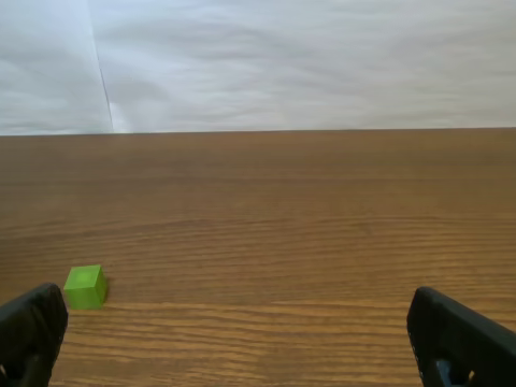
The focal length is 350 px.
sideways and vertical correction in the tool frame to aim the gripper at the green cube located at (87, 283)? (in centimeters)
Shift 12.8 centimeters left and 13.2 centimeters down.
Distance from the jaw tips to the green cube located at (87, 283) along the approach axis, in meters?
0.152 meters forward.
